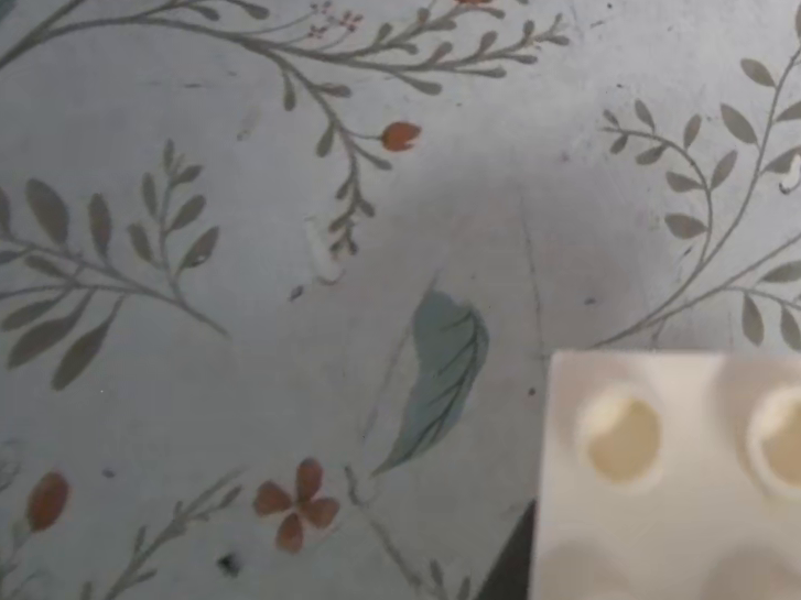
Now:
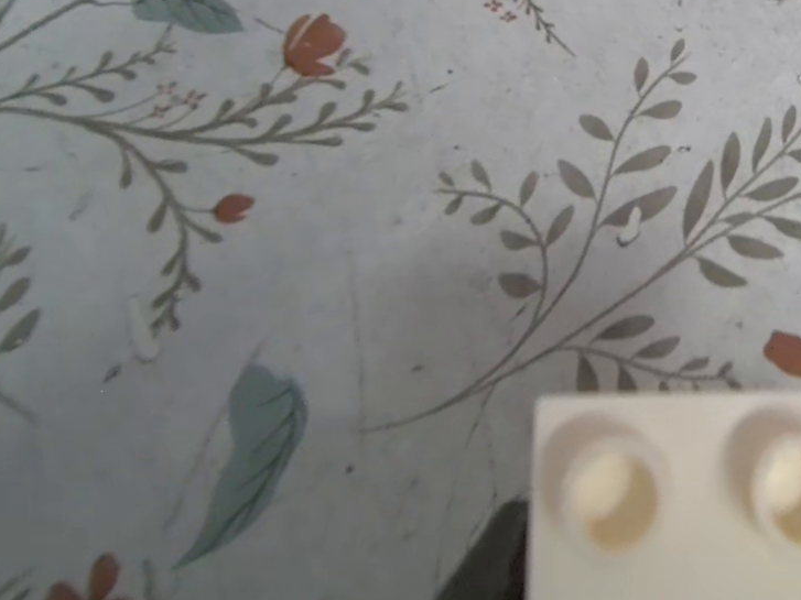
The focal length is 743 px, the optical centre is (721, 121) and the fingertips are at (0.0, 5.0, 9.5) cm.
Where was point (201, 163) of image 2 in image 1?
[364, 88]
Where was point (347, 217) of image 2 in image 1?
[515, 150]
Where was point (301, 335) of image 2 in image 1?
[477, 264]
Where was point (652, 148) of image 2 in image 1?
out of view
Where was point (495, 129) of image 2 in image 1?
[657, 68]
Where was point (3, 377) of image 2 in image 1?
[190, 291]
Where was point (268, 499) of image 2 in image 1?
[457, 415]
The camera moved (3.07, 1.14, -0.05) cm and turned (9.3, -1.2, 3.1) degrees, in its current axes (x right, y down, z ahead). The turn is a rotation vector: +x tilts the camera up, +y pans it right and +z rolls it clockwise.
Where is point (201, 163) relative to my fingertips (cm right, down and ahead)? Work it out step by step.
In image 1: (364, 88)
Lens distortion: small
Corrected for the turn = (364, 88) rotated by (-9.3, 1.2, -3.1) degrees = (382, 228)
Parallax in x = 382 - 201 = 181 px
Pixels from centre = 382 - 721 = -339 px
Depth = (focal length · move right - pixels from centre · move ahead) / parallax = (743 · 3.07 - (-339) · (-0.05)) / 181 = (2281.01 - 16.95) / 181 = 2264.06 / 181 = 12.5 cm
Right of the camera = (x - centre x) · depth / focal length = (201 - 721) · 12.5 / 743 = -8.7 cm
Down from the camera = (y - centre y) · depth / focal length = (163 - 121) · 12.5 / 743 = 0.7 cm
Offset = (right, down, depth) - fingertips = (-8.7, 0.7, 12.5) - (0.0, 5.0, 9.5) = (-8.7, -4.3, 3.0) cm
Would closing now pinch that exact spot? no
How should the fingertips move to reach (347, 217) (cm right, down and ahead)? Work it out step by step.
In image 1: (515, 150)
Lens distortion: small
Corrected for the turn = (515, 150) rotated by (-9.3, 1.2, -3.1) degrees = (533, 283)
Parallax in x = 533 - 347 = 186 px
Pixels from centre = 533 - 721 = -188 px
Depth = (focal length · move right - pixels from centre · move ahead) / parallax = (743 · 3.07 - (-188) · (-0.05)) / 186 = (2281.01 - 9.4) / 186 = 2271.61 / 186 = 12.2 cm
Right of the camera = (x - centre x) · depth / focal length = (347 - 721) · 12.2 / 743 = -6.1 cm
Down from the camera = (y - centre y) · depth / focal length = (217 - 121) · 12.2 / 743 = 1.6 cm
Offset = (right, down, depth) - fingertips = (-6.1, 1.6, 12.2) - (0.0, 5.0, 9.5) = (-6.1, -3.4, 2.7) cm
Would closing now pinch that exact spot? no
